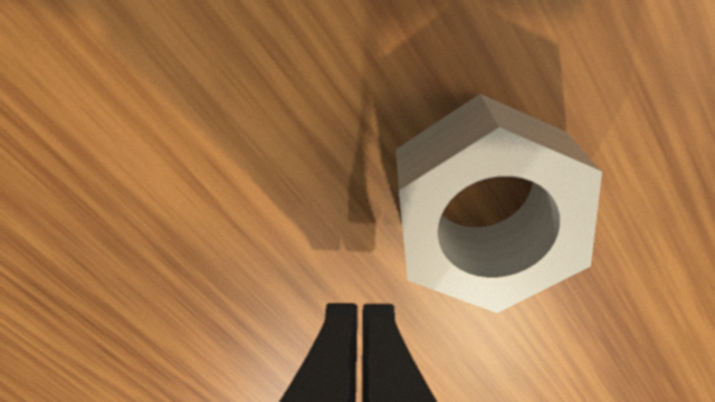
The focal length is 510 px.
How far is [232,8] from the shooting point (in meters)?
0.104

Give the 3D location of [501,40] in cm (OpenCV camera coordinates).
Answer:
(3.0, -3.3, 10.5)

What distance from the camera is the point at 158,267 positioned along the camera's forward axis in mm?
137

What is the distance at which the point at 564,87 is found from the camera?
109mm

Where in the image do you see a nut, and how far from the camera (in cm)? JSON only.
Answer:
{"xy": [509, 243], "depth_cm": 11.8}

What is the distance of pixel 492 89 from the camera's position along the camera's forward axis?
110 millimetres

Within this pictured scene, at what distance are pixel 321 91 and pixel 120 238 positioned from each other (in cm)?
6.7

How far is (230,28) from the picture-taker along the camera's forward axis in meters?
0.106

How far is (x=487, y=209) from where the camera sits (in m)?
0.125

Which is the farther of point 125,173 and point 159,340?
point 159,340

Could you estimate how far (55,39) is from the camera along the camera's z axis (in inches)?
4.25

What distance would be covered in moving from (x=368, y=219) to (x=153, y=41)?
2.47 inches

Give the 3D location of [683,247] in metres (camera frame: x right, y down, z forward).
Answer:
(0.082, 0.012, 0.128)

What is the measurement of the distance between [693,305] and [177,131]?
0.141 metres

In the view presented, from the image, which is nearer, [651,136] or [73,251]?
[651,136]

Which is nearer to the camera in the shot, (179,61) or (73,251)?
(179,61)

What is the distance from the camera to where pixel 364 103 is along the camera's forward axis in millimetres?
112
